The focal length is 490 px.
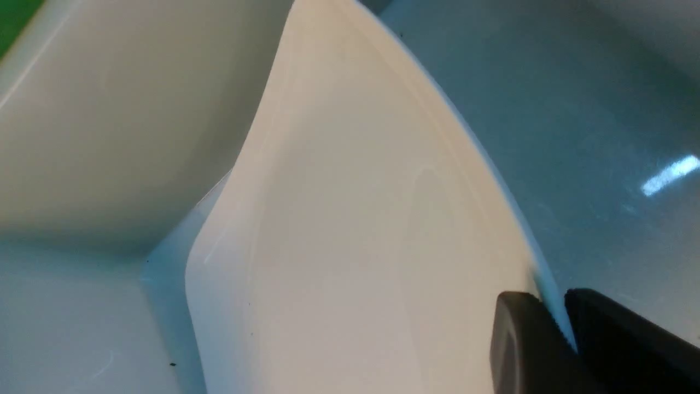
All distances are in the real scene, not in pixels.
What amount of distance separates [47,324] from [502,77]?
0.973ft

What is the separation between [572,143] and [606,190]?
0.092 feet

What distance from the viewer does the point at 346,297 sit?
0.261 meters

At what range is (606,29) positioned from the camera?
244mm

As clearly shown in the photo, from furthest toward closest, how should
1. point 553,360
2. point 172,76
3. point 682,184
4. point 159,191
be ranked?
point 159,191 → point 172,76 → point 682,184 → point 553,360

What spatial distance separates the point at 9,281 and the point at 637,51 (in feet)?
1.178

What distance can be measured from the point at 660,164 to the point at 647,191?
0.013 metres

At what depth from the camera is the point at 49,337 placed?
0.289m

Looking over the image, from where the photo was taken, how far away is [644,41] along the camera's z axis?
233 millimetres

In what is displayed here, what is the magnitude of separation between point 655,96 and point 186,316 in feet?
1.000

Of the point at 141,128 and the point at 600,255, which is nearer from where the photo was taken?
the point at 600,255

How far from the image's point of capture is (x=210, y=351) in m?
0.325

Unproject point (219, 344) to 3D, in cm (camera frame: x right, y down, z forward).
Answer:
(-8.6, 9.1, 32.1)

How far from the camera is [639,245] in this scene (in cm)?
21.9

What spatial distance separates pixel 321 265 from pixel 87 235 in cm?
16.5

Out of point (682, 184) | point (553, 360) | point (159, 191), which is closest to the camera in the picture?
point (553, 360)

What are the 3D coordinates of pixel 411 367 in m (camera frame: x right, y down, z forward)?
(0.029, 0.080, 0.240)

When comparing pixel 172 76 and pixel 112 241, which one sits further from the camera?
pixel 112 241

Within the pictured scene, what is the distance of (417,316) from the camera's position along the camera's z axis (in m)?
0.238

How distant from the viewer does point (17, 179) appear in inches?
10.53

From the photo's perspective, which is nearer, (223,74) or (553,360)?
(553,360)

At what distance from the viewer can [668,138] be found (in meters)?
0.221

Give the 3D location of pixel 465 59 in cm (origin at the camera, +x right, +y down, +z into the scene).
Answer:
(6.3, -8.0, 27.7)
